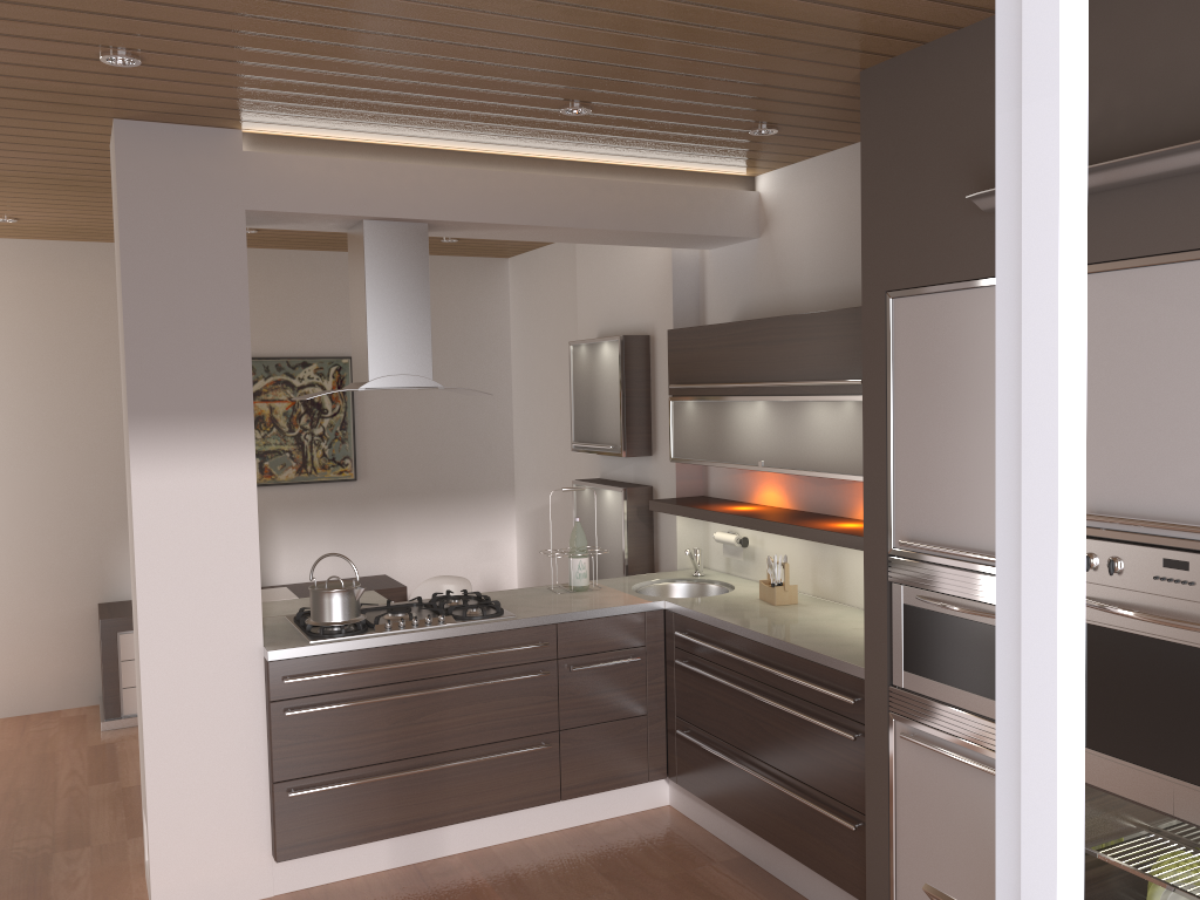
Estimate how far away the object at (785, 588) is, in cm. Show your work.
Edge pixels: (784, 556), (784, 605)
Physical size ≈ 20.2 cm
Size in the image = 605 - 556 = 49 px
Focal length ≈ 1040 px
Depth = focal length · physical size / size in the image = 1040 · 20.2 / 49 = 428.7 cm
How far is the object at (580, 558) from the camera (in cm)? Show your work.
Edge pixels: (577, 517), (581, 590)
Physical size ≈ 32.0 cm
Size in the image = √((581 - 577)² + (590 - 517)²) = 73 px
Depth = focal length · physical size / size in the image = 1040 · 32.0 / 73 = 455.9 cm
